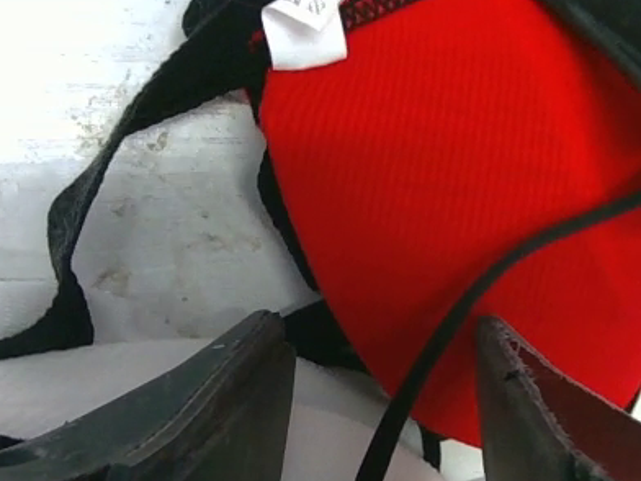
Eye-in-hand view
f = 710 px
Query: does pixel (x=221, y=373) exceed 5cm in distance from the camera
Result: Yes
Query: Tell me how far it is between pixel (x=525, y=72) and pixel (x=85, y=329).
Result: Approx. 10.4cm
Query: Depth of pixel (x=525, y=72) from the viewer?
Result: Approx. 14.1cm
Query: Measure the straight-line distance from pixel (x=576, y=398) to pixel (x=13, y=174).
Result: Approx. 11.3cm
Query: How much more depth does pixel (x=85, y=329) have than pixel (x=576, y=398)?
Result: Approx. 5.8cm
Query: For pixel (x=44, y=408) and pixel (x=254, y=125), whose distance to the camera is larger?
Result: Pixel (x=254, y=125)
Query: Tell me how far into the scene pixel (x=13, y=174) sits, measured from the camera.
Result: Approx. 14.5cm
